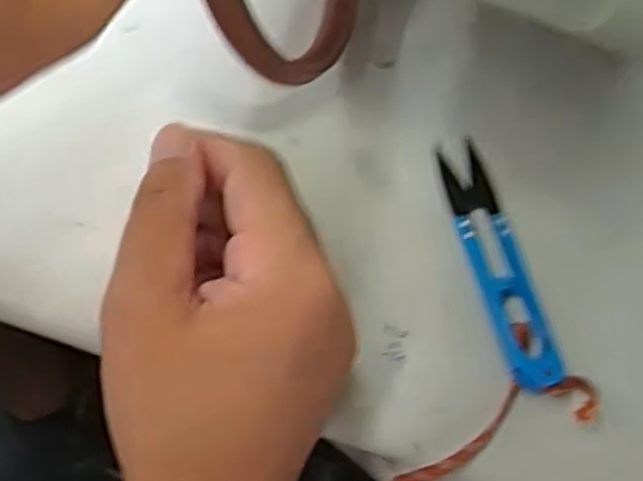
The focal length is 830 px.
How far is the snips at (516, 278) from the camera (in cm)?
30.5
